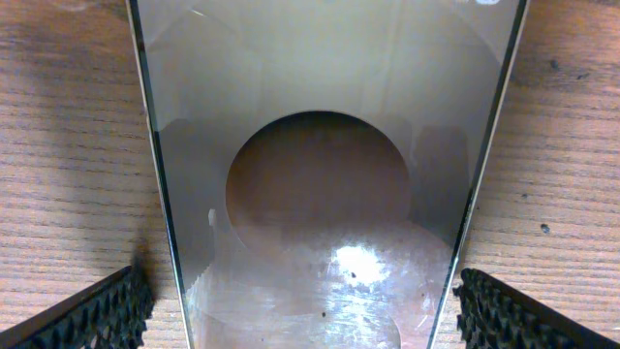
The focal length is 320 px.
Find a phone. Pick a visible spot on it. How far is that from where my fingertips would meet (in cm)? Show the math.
Where the fingertips would meet: at (309, 286), depth ≈ 9.5 cm
Phone: at (324, 100), depth ≈ 7.5 cm
Ahead = object depth − fingertip depth = 7.5 − 9.5 = -2.0 cm
Right of the fingertips ≈ 0.4 cm
Down from the fingertips ≈ -5.1 cm
Straight-line distance = √(ahead² + right² + down²) = √((-2.0)² + 0.4² + (-5.1)²) = 5.5 cm
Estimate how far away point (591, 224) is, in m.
0.095
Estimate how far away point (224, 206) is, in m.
0.084
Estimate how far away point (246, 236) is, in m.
0.088
